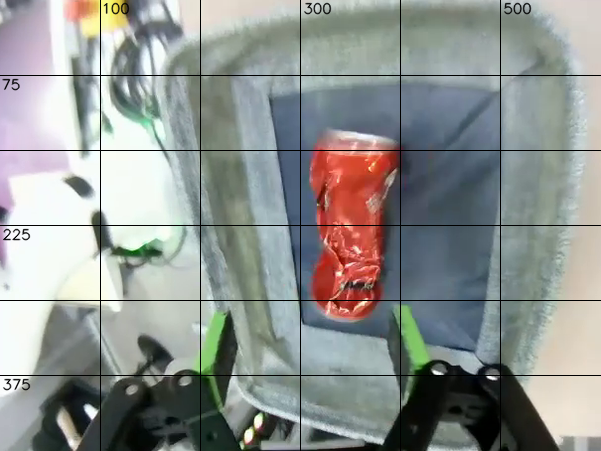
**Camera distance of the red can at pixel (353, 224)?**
229 millimeters

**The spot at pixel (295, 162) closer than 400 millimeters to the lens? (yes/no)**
Yes

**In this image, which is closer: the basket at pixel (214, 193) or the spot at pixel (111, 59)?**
The basket at pixel (214, 193)

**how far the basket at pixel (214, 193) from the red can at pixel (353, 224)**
98 millimeters

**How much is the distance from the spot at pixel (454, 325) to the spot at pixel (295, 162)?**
180 millimeters

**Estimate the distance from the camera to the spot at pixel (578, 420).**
251 millimeters

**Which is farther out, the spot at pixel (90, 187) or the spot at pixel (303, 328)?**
The spot at pixel (90, 187)

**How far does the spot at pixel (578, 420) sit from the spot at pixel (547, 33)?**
362 millimeters

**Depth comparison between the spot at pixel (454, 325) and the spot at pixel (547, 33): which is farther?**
The spot at pixel (454, 325)

